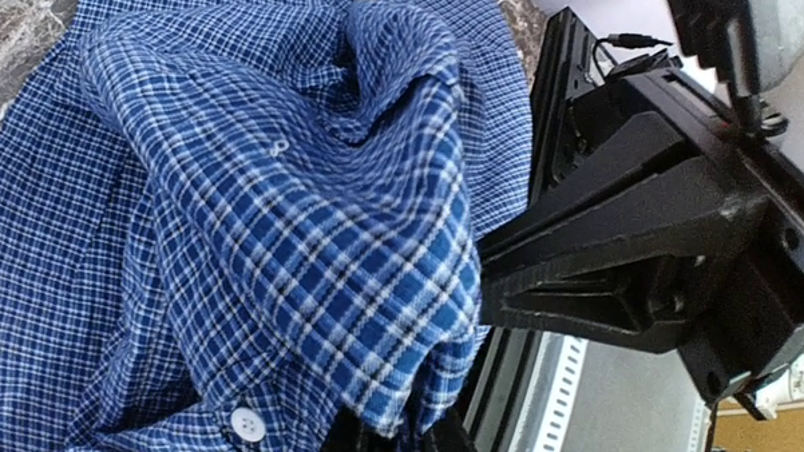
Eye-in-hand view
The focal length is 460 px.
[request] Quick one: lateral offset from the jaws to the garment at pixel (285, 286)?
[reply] Seen from the wrist camera, the garment at pixel (285, 286) is offset from the fingertips by 0.021 meters left.
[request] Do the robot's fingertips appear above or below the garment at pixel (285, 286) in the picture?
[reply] The robot's fingertips appear below the garment at pixel (285, 286) in the picture.
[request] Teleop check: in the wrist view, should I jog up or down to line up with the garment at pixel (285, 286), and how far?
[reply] According to the wrist camera, the garment at pixel (285, 286) sits relative to the claw's center line at 0.026 meters up.
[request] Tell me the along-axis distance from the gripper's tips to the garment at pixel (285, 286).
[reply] In the gripper's forward direction, the gap from the tips to the garment at pixel (285, 286) measures 0.011 meters.
